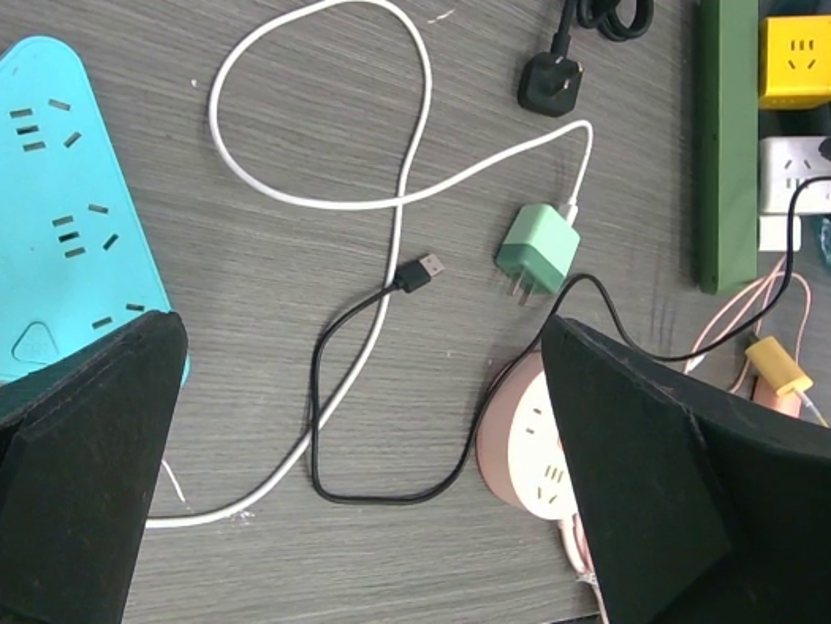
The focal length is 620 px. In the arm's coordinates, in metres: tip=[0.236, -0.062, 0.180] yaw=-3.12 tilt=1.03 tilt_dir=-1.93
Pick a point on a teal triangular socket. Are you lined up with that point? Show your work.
Teal triangular socket: at (11, 228)
Spot straight below the gripper: (178, 298)
Offset right in the picture ≈ -0.069 m
Offset up in the picture ≈ 0.028 m
Picture right, in the arm's axes = (cos(yaw), sin(yaw)) = (cos(-3.12), sin(-3.12)) = (-1.000, -0.022)
Picture up, in the arm's axes = (-sin(yaw), cos(yaw)) = (0.022, -1.000)
Move = offset right × picture right + offset up × picture up = -0.069 × (-1.000, -0.022) + 0.028 × (0.022, -1.000) = (0.070, -0.026) m
Target = tip + move = (0.236, -0.062) + (0.070, -0.026) = (0.306, -0.088) m
Distance to move = √(0.070² + (-0.026)²) = 0.075 m
Lined up (within 0.02 m)? 0.075 ≥ 0.02, so no
